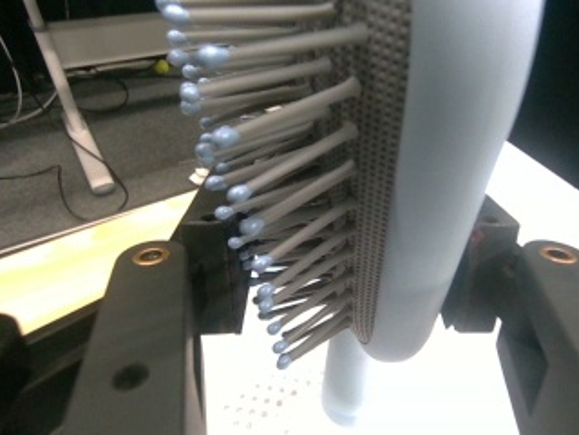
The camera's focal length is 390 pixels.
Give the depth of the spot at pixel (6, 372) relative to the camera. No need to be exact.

0.06 m

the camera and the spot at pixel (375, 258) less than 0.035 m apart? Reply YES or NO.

NO

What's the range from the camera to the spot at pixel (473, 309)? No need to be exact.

0.09 m

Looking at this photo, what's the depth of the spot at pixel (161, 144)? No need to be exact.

1.51 m

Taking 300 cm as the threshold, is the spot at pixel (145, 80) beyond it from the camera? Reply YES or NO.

NO

